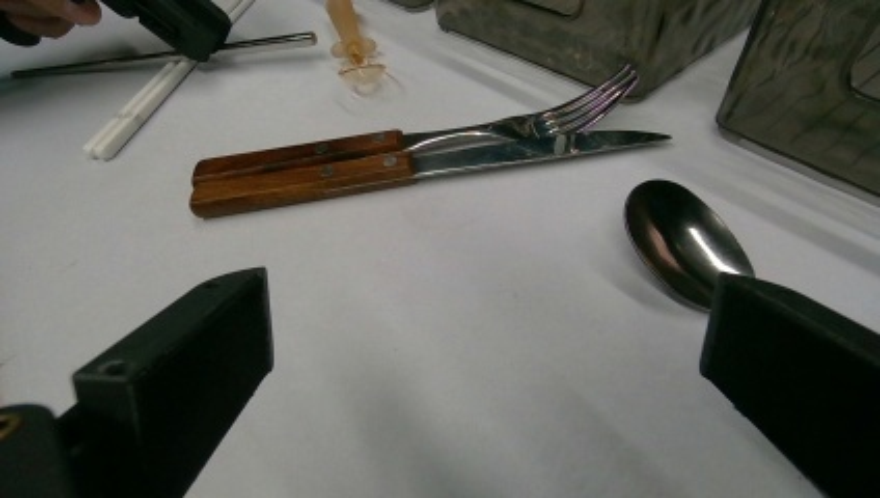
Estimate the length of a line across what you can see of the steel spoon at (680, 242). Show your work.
Real span ≈ 2.8 cm
Edge pixels: (649, 269), (715, 214)
Span in pixels = √((715 - 649)² + (269 - 214)²) = 86 px
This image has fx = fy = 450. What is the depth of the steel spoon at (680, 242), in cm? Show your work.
Depth = focal length · real span / span in pixels = 450 · 2.8 / 86 = 14.7 cm
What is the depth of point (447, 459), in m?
0.12
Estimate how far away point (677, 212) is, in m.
0.14
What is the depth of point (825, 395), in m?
0.07
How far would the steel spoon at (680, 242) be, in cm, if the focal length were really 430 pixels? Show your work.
Depth = focal length · real span / span in pixels = 430 · 2.8 / 86 = 14.0 cm
